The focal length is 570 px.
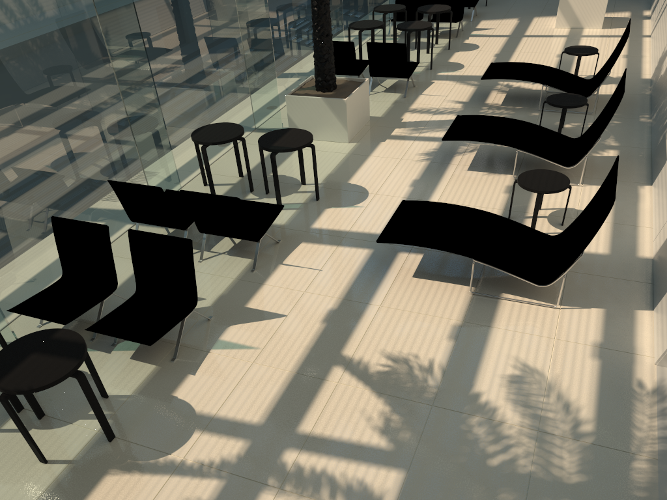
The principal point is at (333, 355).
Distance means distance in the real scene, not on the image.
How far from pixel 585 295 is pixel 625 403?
144cm

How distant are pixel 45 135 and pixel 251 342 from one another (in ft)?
9.88

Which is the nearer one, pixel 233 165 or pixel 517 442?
pixel 517 442

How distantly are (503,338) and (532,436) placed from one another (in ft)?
3.74

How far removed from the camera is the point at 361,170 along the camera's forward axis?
7.96 m

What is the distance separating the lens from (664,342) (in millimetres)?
4732

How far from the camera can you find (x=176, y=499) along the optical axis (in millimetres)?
4059

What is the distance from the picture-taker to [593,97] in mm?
9487

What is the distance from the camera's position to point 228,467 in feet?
13.9

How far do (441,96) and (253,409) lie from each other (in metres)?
7.79

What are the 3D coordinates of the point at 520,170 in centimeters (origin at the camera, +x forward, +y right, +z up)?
(763, 252, 248)

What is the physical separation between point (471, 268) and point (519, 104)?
507 centimetres

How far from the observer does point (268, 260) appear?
250 inches

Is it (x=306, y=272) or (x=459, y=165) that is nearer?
(x=306, y=272)

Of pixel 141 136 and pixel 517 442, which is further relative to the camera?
pixel 141 136

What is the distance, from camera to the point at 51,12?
216 inches

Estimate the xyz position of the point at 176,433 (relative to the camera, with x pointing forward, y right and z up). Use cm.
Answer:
(453, -125, -62)

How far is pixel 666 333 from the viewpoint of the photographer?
475cm

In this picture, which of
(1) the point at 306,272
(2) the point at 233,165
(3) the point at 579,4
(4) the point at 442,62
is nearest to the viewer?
(1) the point at 306,272

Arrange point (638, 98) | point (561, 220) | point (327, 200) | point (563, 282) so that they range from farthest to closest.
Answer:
point (638, 98)
point (327, 200)
point (561, 220)
point (563, 282)

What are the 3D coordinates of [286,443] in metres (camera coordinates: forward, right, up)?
(4.38, -0.36, -0.67)

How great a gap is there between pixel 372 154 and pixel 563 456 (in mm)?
5696

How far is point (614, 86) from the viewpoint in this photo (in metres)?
9.85
